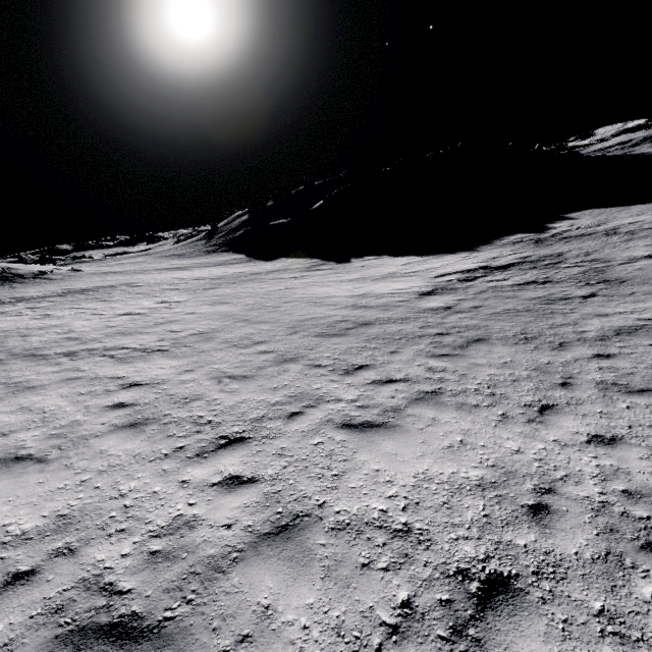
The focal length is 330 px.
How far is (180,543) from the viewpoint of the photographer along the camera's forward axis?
3760mm

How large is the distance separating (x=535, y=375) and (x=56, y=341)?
652 inches

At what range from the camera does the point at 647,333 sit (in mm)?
9539

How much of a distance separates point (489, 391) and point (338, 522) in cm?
470

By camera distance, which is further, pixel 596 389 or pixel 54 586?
pixel 596 389

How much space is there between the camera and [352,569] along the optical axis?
342 cm

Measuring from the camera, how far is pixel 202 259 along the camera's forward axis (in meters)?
54.1

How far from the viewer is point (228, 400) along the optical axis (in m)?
7.24

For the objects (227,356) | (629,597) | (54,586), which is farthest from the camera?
(227,356)

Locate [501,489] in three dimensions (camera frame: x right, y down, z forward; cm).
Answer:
(237, 221, 440)

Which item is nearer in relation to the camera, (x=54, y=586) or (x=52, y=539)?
(x=54, y=586)

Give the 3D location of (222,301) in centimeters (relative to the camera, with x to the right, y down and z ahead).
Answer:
(-616, -149, 1941)

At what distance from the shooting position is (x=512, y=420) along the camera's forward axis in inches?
237

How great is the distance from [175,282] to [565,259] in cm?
3004

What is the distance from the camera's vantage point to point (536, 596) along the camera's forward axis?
10.3 feet

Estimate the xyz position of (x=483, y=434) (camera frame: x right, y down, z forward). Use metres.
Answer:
(2.73, 1.88, 5.66)

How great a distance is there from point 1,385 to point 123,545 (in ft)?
26.9

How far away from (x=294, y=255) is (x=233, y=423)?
41109 mm

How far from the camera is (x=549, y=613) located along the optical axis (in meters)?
2.99

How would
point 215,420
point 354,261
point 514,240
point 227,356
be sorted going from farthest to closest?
point 354,261, point 514,240, point 227,356, point 215,420

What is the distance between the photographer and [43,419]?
6742mm

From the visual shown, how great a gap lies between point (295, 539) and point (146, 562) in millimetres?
1630

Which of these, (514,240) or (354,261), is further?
(354,261)
